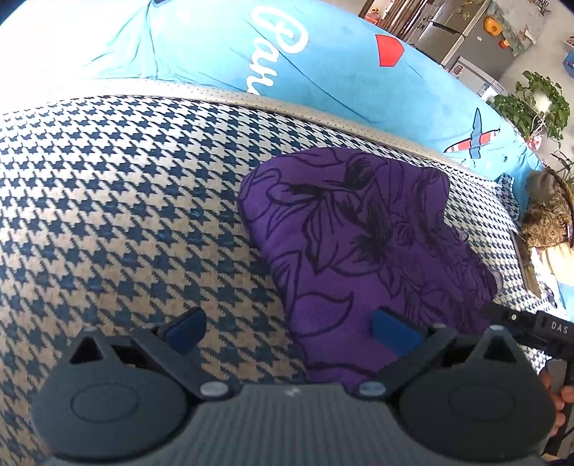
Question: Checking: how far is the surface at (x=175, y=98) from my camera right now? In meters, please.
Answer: It's roughly 0.304m from the lens.

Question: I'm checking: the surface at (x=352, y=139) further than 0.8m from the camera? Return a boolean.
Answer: false

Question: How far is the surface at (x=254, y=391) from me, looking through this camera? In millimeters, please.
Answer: The surface at (x=254, y=391) sits about 59mm away.

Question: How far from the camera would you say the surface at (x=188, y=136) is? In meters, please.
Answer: 0.269m.

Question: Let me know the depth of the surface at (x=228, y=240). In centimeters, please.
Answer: The surface at (x=228, y=240) sits about 22.1cm away.

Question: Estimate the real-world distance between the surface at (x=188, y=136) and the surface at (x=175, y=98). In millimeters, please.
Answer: It's about 99mm.

